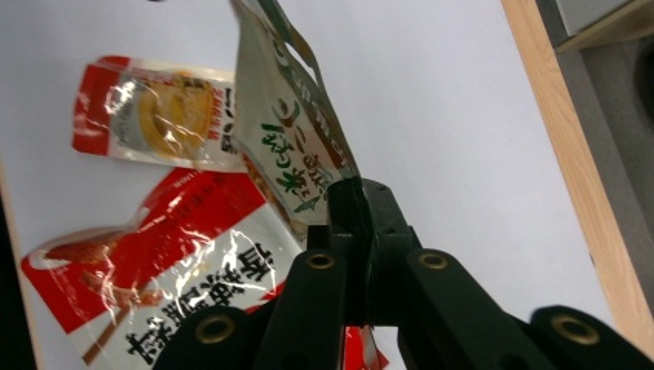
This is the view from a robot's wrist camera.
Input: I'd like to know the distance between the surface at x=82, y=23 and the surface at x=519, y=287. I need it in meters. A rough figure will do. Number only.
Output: 0.45
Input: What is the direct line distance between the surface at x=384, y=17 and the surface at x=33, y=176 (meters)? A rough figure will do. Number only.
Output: 0.33
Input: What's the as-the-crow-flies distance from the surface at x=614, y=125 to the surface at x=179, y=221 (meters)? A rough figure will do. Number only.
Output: 1.69
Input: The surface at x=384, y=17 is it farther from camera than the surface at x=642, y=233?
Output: no
